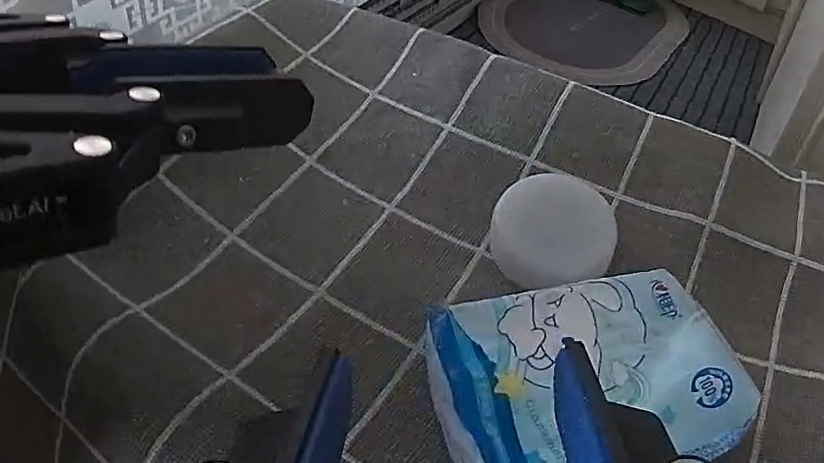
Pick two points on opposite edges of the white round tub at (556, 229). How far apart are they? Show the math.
True size ~ 4.0 cm
Edges: (488, 241), (614, 216)
Apparent size = sqrt((614 - 488)**2 + (241 - 216)**2) = 128 px
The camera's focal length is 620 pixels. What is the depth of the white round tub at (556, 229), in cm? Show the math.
Distance = focal length * true size / apparent size = 620 * 4.0 / 128 = 19.4 cm
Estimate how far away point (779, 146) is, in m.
0.547
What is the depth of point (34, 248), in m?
0.084
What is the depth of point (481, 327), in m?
0.150
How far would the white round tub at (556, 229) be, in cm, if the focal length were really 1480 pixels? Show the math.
Distance = focal length * true size / apparent size = 1480 * 4.0 / 128 = 46.2 cm
